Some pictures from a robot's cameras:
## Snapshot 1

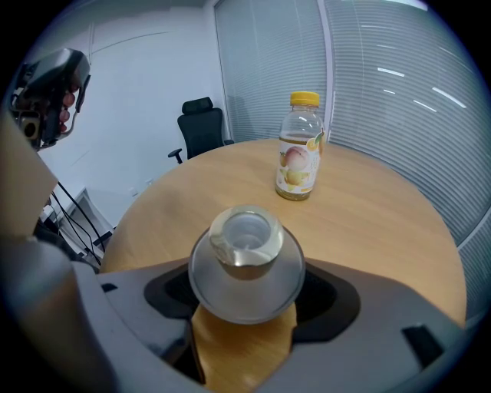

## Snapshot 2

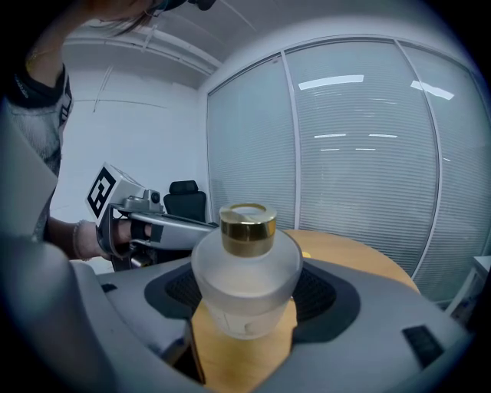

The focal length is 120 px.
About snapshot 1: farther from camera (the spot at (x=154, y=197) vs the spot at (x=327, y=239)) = spot at (x=154, y=197)
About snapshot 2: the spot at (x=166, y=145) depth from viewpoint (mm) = 1197
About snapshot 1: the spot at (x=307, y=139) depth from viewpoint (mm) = 134
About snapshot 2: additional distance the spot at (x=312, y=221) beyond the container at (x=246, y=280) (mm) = 753
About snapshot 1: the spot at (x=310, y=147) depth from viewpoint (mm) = 138
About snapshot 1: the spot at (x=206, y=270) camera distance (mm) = 75
